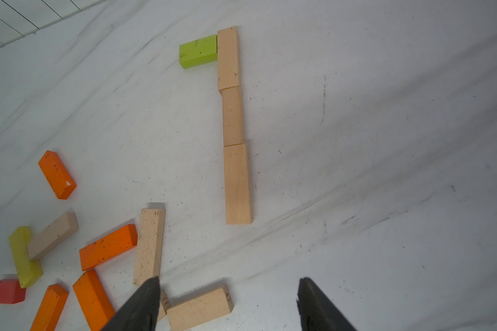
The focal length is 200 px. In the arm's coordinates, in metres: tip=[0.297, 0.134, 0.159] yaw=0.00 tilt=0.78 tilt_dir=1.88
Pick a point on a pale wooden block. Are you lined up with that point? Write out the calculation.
Pale wooden block: pixel (211, 306)
Where the gripper would land if it went straight down: (266, 256)
Offset right in the image ≈ -0.060 m
Offset up in the image ≈ -0.048 m
Image right, in the arm's axes = (cos(yaw), sin(yaw)) = (cos(0.00), sin(0.00)) = (1.000, 0.000)
Image up, in the arm's axes = (-sin(yaw), cos(yaw)) = (0.000, 1.000)
Move = offset right * image right + offset up * image up = -0.060 * (1.000, 0.000) + (-0.048) * (0.000, 1.000) = (-0.060, -0.048) m
Target = tip + move = (0.297, 0.134) + (-0.060, -0.048) = (0.237, 0.086) m
Distance to move = sqrt((-0.060)^2 + (-0.048)^2) = 0.077 m
Lined up (within 0.02 m)? 0.077 >= 0.02, so no
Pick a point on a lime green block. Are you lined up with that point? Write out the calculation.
Lime green block: pixel (29, 269)
Where the gripper would land if it went straight down: (266, 256)
Offset right in the image ≈ -0.361 m
Offset up in the image ≈ -0.030 m
Image right, in the arm's axes = (cos(yaw), sin(yaw)) = (cos(0.00), sin(0.00)) = (1.000, 0.000)
Image up, in the arm's axes = (-sin(yaw), cos(yaw)) = (0.000, 1.000)
Move = offset right * image right + offset up * image up = -0.361 * (1.000, 0.000) + (-0.030) * (0.000, 1.000) = (-0.361, -0.030) m
Target = tip + move = (0.297, 0.134) + (-0.361, -0.030) = (-0.064, 0.104) m
Distance to move = sqrt((-0.361)^2 + (-0.030)^2) = 0.362 m
Lined up (within 0.02 m)? 0.362 >= 0.02, so no
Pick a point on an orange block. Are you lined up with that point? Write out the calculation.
Orange block: pixel (47, 316)
Where the gripper would land if it went straight down: (266, 256)
Offset right in the image ≈ -0.305 m
Offset up in the image ≈ -0.084 m
Image right, in the arm's axes = (cos(yaw), sin(yaw)) = (cos(0.00), sin(0.00)) = (1.000, 0.000)
Image up, in the arm's axes = (-sin(yaw), cos(yaw)) = (0.000, 1.000)
Move = offset right * image right + offset up * image up = -0.305 * (1.000, 0.000) + (-0.084) * (0.000, 1.000) = (-0.305, -0.084) m
Target = tip + move = (0.297, 0.134) + (-0.305, -0.084) = (-0.008, 0.050) m
Distance to move = sqrt((-0.305)^2 + (-0.084)^2) = 0.316 m
Lined up (within 0.02 m)? 0.316 >= 0.02, so no
